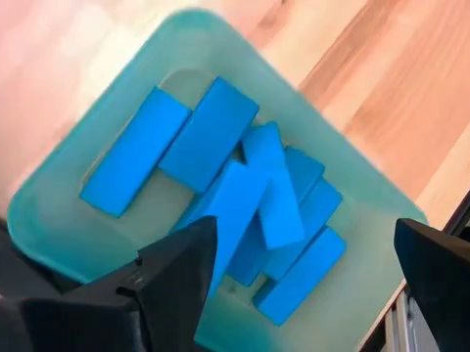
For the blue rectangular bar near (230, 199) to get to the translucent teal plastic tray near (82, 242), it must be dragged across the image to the left.
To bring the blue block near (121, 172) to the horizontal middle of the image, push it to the right.
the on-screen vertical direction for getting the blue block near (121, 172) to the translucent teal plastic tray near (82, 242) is down
